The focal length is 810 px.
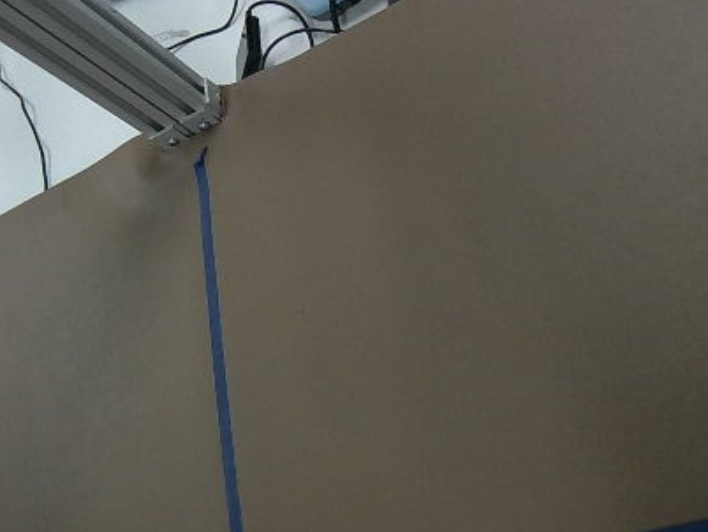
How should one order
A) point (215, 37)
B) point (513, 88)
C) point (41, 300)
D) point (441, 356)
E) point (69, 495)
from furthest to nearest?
point (215, 37), point (41, 300), point (69, 495), point (513, 88), point (441, 356)

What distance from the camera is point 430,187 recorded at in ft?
1.777

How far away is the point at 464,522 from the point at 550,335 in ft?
0.377

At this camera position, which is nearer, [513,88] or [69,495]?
[513,88]

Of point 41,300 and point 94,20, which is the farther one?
point 41,300

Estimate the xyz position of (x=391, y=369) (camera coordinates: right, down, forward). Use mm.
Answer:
(23, 64, 514)

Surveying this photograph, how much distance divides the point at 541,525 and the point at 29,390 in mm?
440

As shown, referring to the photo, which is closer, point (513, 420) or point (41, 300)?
point (513, 420)

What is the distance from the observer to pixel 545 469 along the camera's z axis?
44.9cm

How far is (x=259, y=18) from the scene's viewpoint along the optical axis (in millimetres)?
822

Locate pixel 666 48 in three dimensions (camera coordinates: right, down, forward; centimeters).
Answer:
(18.6, -13.0, 49.0)

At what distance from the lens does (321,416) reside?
1.733 ft

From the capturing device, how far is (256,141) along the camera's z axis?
0.634 meters

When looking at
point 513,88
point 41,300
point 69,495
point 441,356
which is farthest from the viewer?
point 41,300

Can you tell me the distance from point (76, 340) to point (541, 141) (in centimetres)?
40.4

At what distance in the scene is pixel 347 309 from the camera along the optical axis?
1.785 ft

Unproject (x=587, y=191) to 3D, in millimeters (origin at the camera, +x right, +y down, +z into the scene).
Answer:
(137, -44, 487)

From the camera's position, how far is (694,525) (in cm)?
40.6

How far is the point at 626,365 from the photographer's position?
1.459ft

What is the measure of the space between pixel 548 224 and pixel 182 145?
0.322 meters

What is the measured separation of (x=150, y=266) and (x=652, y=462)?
39.9cm

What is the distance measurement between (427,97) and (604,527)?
0.296 meters

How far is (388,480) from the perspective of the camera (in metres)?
0.492
